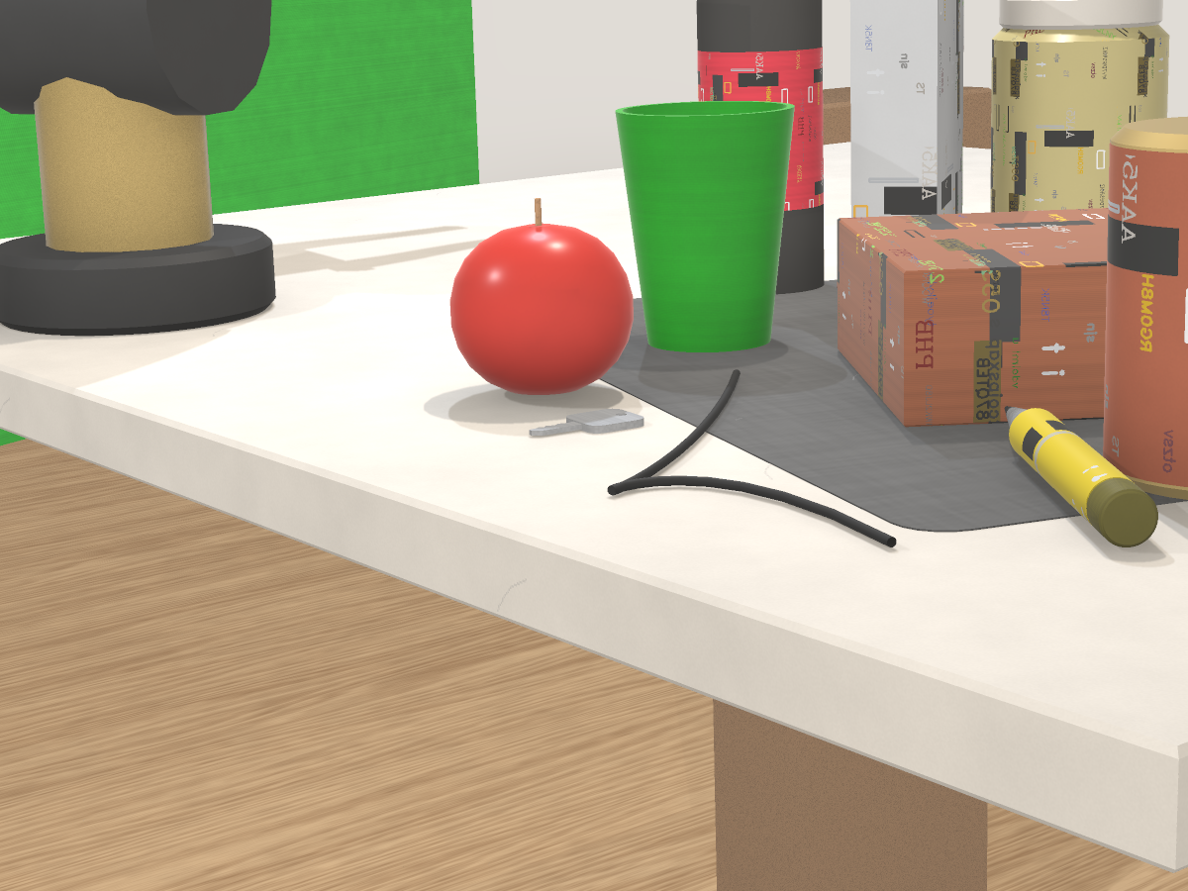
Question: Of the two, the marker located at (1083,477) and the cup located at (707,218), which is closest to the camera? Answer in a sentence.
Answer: Of the two, the marker located at (1083,477) and the cup located at (707,218), the one nearest the camera is the marker.

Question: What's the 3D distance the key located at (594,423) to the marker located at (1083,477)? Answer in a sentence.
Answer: Measured point to point, the key located at (594,423) and the marker located at (1083,477) are 0.205 m apart.

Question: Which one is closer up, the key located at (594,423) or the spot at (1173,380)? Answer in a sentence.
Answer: Of the key located at (594,423) and the spot at (1173,380), the lower depth value goes to the spot at (1173,380).

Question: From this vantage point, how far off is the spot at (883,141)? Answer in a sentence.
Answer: In camera coordinates, the spot at (883,141) has a depth of 0.957 m.

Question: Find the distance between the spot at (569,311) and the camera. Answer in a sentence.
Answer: The camera is separated from the spot at (569,311) by 0.822 m.

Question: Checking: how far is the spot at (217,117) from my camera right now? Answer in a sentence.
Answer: The estimated depth of the spot at (217,117) from the camera is 5.606 m.

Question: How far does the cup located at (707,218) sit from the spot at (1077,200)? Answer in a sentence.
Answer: The spot at (1077,200) and the cup located at (707,218) are 0.198 m apart.

